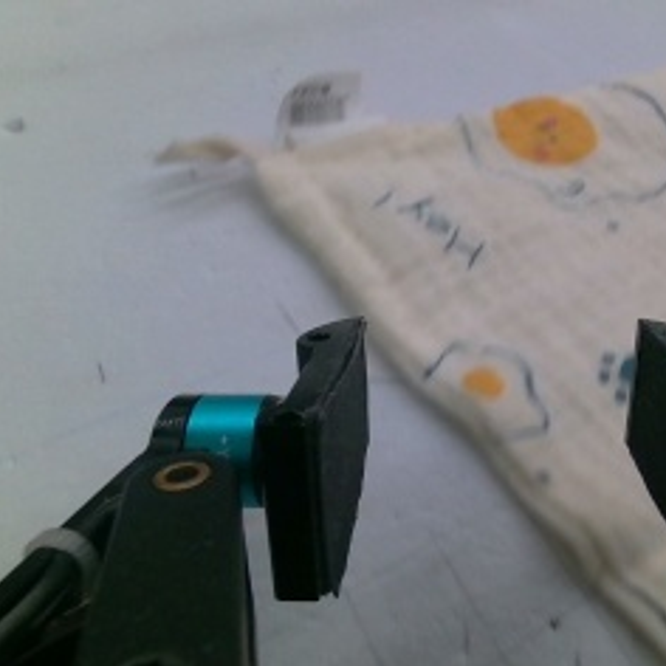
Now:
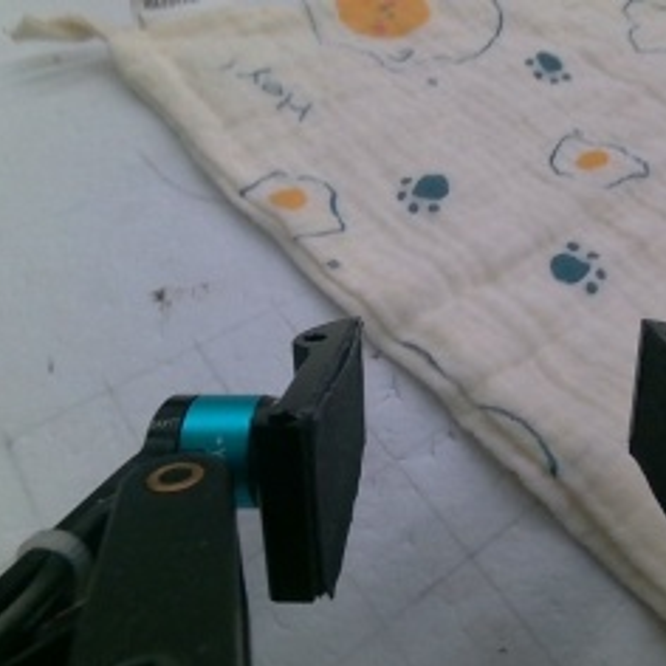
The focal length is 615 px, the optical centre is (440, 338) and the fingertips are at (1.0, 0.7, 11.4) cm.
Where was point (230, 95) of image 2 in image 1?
[392, 237]
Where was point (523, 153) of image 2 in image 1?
out of view
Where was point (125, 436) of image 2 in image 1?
out of view
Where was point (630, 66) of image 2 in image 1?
out of view
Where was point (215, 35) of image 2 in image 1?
[367, 158]
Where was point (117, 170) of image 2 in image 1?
[257, 327]
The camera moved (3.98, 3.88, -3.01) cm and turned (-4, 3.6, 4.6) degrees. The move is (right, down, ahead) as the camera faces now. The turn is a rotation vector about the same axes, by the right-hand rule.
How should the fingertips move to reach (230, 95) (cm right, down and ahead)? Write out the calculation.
Same point in image 1: (392, 237)
Lens distortion: small
Without the rotation = (392, 237) rotated by (4, -3.6, -4.6) degrees = (342, 197)
Disparity in x = 342 − 230 = 112 px
Pixels from centre = 342 − 440 = -98 px
Depth = (focal length × move right − pixels from centre × move ahead) ÷ disparity = (615 × 3.98 − (-98) × (-3.01)) ÷ 112 = (2447.7 − 294.98) ÷ 112 = 2152.72 ÷ 112 = 19.2 cm
Right of the camera = (x − centre x) × depth ÷ focal length = (230 − 440) × 19.2 ÷ 615 = -6.6 cm
Down from the camera = (y − centre y) × depth ÷ focal length = (95 − 338) × 19.2 ÷ 615 = -7.6 cm
Offset = (right, down, depth) − fingertips = (-6.6, -7.6, 19.2) − (1.0, 0.7, 11.4) = (-7.6, -8.3, 7.8) cm
Between the fingers? no
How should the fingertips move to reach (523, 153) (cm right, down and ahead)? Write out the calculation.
Same point in image 1: out of view, so can't triangulate
Estimated depth ≈ 19.2 cm
Right of the camera = (x − centre x) × depth ÷ focal length = (523 − 440) × 19.2 ÷ 615 = 2.6 cm
Down from the camera = (y − centre y) × depth ÷ focal length = (153 − 338) × 19.2 ÷ 615 = -5.8 cm
Offset = (right, down, depth) − fingertips = (2.6, -5.8, 19.2) − (1.0, 0.7, 11.4) = (1.6, -6.5, 7.8) cm
Between the fingers? no
